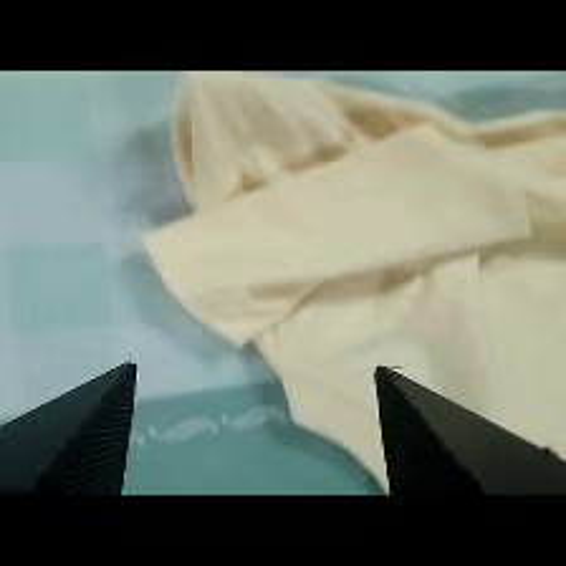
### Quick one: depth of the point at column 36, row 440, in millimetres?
82 mm.

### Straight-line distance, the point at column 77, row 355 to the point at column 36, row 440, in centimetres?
18 cm.

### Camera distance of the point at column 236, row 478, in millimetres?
287 mm.

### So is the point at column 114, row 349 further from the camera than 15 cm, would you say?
Yep.

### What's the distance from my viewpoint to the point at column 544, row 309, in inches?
13 in.

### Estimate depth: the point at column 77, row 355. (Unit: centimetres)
26 cm.

